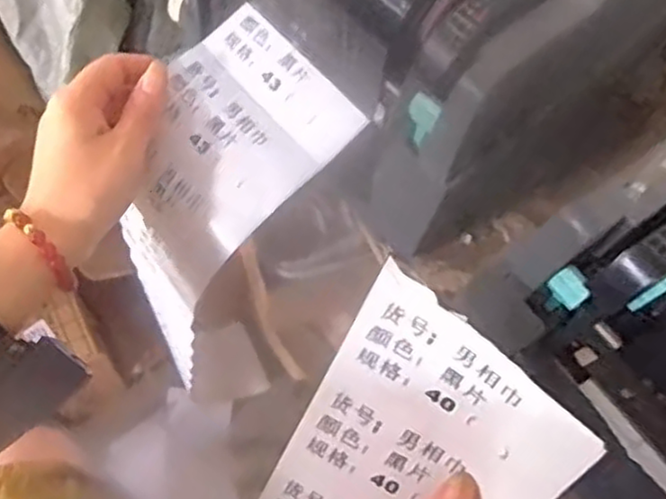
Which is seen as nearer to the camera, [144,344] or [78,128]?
[78,128]

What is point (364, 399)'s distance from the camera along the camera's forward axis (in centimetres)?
31.6

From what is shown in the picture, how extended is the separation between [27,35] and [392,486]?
22.09 inches

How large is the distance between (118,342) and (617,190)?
2.966 feet

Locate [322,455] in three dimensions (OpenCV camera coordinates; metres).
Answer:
(-0.006, 0.095, 0.325)

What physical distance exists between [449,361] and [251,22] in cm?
22.5

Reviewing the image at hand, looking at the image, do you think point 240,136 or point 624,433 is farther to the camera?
point 240,136

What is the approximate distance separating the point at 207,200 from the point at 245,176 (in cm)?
2.5

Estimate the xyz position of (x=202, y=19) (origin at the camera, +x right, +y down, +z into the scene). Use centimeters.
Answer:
(-8.1, -14.0, 42.8)

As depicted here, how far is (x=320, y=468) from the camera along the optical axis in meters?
0.327

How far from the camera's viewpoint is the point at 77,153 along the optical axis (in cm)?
33.8

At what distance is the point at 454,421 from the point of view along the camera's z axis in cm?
30.6

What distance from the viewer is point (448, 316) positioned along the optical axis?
29.1 cm

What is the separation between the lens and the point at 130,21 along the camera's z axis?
70.4 cm

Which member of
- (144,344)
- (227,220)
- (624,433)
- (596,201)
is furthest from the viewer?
(144,344)

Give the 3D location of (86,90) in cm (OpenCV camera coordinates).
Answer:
(-12.9, -8.4, 35.7)

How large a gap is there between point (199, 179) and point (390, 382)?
0.156 meters

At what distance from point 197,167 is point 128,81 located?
6.3cm

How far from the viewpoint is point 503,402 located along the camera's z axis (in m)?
0.285

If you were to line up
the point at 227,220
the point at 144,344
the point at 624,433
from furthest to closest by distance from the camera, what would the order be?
the point at 144,344
the point at 227,220
the point at 624,433

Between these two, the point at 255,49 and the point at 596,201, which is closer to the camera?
the point at 596,201

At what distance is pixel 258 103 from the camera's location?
387mm

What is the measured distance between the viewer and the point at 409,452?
1.045ft
